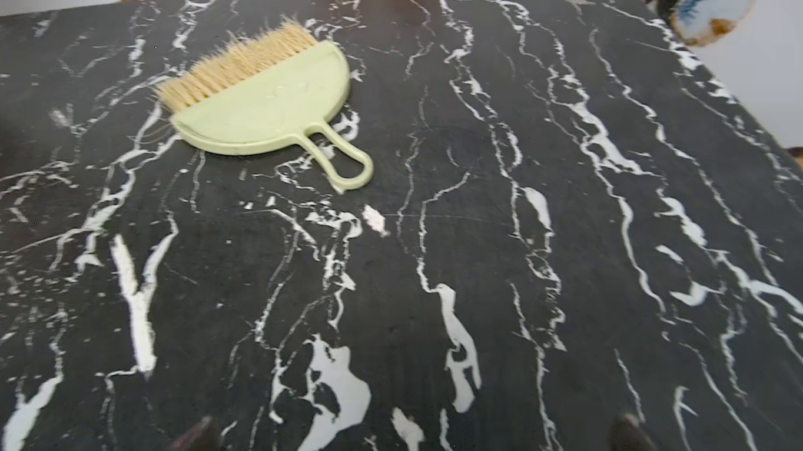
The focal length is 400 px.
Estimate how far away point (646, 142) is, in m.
0.232
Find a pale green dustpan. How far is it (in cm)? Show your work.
Pixel: (262, 101)
Opposite edges: (208, 151), (349, 93)
Size in the image = √((349 - 208)² + (151 - 93)²) = 152 px
Actual size ≈ 9.1 cm
Distance from the camera = focal length · actual size / size in the image = 400 · 9.1 / 152 = 23.9 cm
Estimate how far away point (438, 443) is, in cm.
14.8
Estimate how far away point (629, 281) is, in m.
0.182
